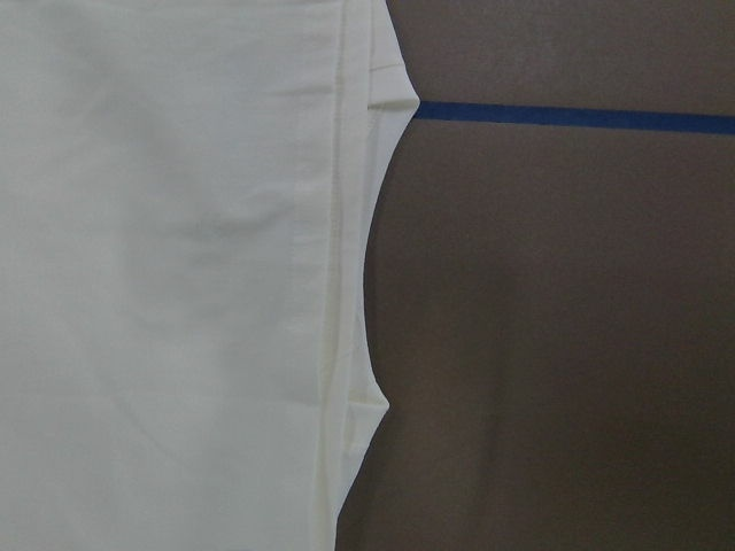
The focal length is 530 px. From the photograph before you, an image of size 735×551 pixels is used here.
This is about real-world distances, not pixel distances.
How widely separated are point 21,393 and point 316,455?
162 mm

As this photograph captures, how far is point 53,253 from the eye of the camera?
288 mm

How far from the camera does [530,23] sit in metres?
0.29

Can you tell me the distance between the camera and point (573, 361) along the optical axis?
0.28m

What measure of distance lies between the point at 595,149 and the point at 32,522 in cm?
35.8

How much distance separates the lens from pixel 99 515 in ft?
0.91

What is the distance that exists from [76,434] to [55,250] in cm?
9.9

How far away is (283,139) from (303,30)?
6.1cm

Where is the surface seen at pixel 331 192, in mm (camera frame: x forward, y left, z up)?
(286, 20, 44)

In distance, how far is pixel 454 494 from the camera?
10.76 inches

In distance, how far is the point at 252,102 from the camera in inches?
11.45

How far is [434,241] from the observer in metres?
0.28

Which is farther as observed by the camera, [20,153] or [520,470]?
[20,153]

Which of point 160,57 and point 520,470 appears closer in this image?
point 520,470

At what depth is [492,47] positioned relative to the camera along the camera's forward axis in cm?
29.1

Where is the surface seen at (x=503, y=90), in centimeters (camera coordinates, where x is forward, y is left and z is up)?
(28.9, -7.3, 10.0)

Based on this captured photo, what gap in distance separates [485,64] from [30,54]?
9.98 inches

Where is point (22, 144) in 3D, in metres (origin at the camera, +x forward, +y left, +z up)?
(0.294, 0.192, 0.072)

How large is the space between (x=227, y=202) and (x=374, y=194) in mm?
79

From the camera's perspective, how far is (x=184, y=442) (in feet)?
0.91
